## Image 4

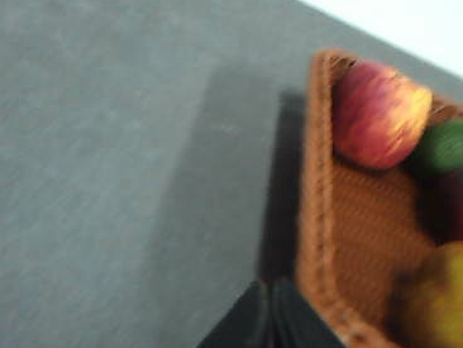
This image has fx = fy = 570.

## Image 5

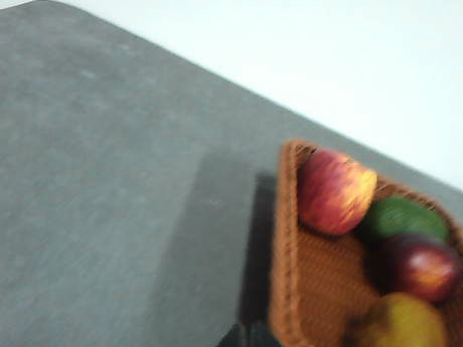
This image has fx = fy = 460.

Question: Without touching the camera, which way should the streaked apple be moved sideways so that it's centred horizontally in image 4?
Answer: left

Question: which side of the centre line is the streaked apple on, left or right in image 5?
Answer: right

